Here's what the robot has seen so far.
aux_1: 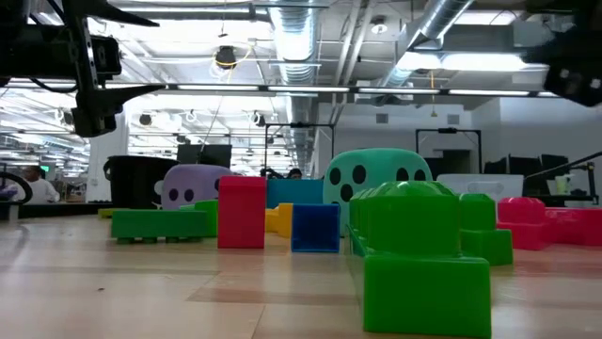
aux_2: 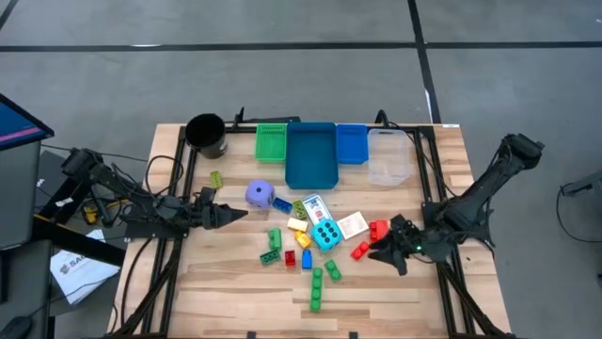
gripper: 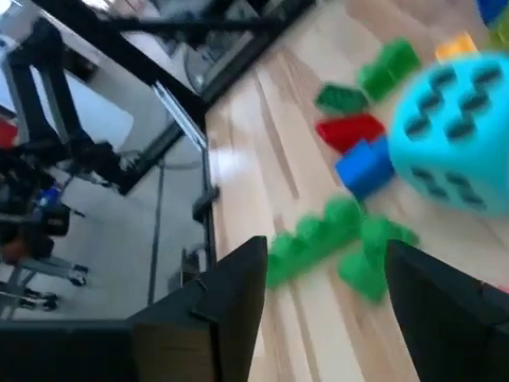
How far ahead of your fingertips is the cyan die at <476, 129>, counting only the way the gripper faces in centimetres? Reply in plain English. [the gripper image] It's 9.6 cm.
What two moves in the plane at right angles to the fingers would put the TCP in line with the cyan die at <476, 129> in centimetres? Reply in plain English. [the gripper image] Slide 9.1 cm right and 2.1 cm up.
